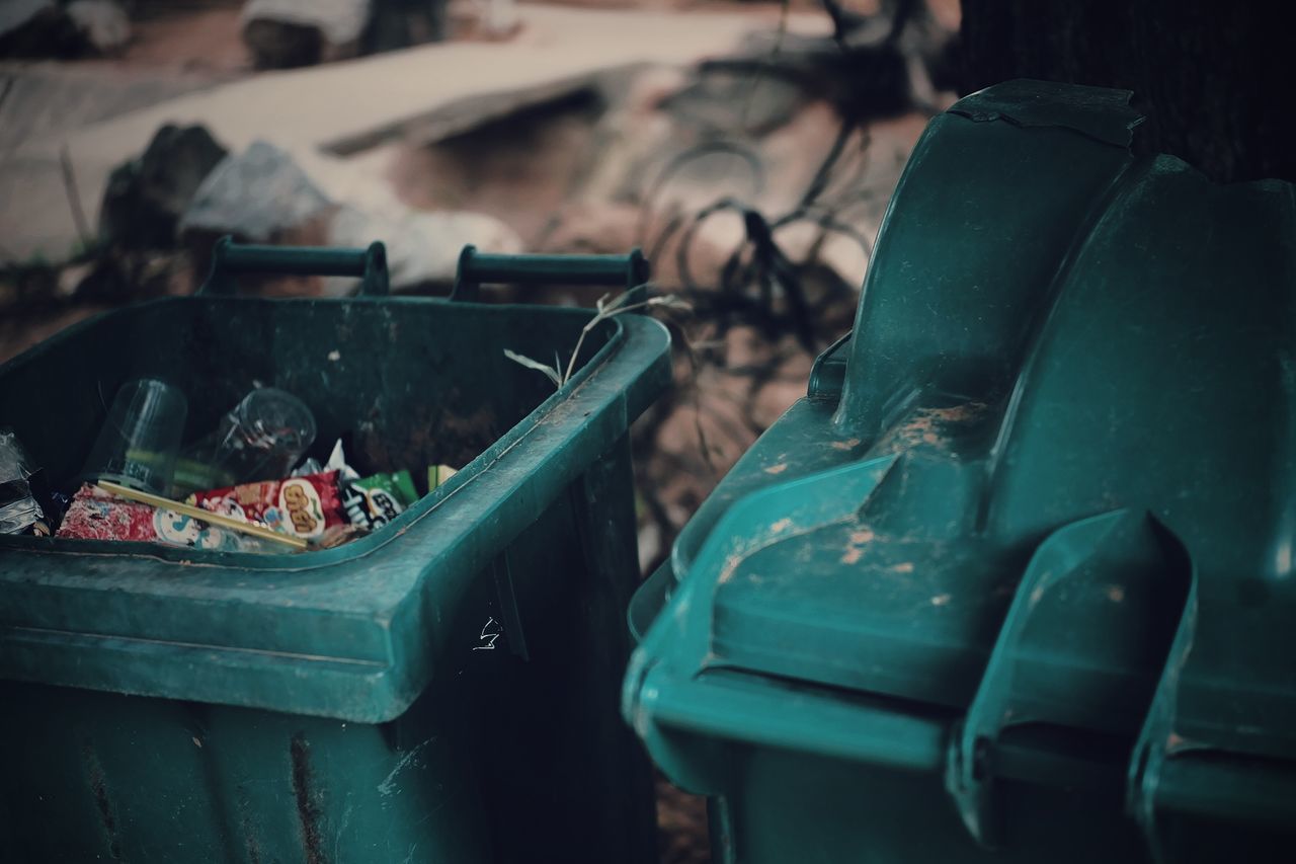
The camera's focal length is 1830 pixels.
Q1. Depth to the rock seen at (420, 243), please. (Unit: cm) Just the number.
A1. 296.6

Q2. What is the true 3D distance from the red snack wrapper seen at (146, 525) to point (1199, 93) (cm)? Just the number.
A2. 110.8

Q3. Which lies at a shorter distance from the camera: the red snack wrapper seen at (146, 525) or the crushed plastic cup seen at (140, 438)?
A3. red snack wrapper

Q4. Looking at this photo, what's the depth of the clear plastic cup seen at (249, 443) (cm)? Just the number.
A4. 188.4

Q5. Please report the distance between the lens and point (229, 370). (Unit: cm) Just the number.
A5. 190.4

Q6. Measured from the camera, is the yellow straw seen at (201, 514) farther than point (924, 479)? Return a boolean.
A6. True

